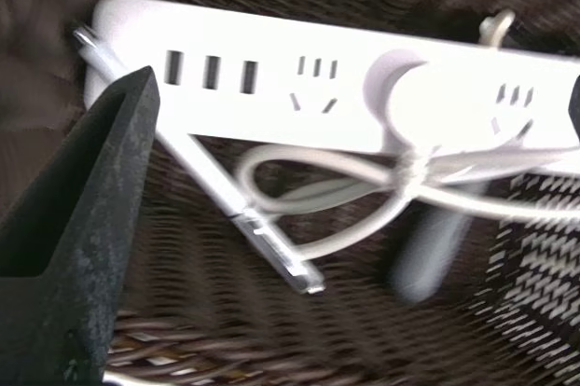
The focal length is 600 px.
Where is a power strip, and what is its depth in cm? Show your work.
Location: (270, 79)
Opposite edges: (365, 153), (382, 32)
Size in pixels = √((382 - 365)² + (153 - 32)²) = 122 px
True size ≈ 4.8 cm
Depth = focal length × true size / size in pixels = 600 × 4.8 / 122 = 23.6 cm
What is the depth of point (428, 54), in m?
0.241
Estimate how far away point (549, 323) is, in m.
0.292
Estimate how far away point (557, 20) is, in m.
0.279
